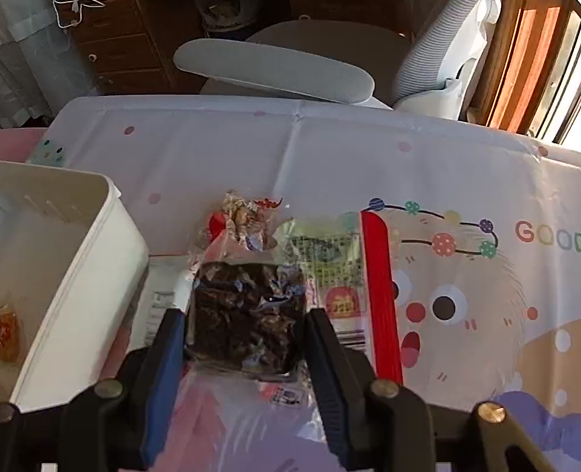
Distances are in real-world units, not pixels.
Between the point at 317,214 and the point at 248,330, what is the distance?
19.0 cm

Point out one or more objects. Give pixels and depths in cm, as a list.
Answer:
- dark snack pack (243, 320): 11.3 cm
- bin (86, 266): 20.2 cm

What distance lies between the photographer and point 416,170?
305 millimetres

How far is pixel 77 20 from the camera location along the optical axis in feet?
3.082

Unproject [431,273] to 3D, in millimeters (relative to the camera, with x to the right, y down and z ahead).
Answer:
(105, 28, 260)

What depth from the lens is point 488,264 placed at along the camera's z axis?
0.257 meters

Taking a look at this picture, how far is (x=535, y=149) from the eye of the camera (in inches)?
12.03

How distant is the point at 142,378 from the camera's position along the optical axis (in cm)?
8.0

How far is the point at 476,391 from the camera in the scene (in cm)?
21.3

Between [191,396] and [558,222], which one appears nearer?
[191,396]

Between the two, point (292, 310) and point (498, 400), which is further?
point (498, 400)

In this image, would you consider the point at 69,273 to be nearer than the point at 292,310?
No

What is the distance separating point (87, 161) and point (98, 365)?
234 millimetres

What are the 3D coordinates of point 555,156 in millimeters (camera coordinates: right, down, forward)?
(273, -75, 299)

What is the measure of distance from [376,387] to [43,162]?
17.69 inches

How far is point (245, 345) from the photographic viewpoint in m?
0.110

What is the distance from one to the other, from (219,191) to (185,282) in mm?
98

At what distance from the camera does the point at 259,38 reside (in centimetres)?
77.8
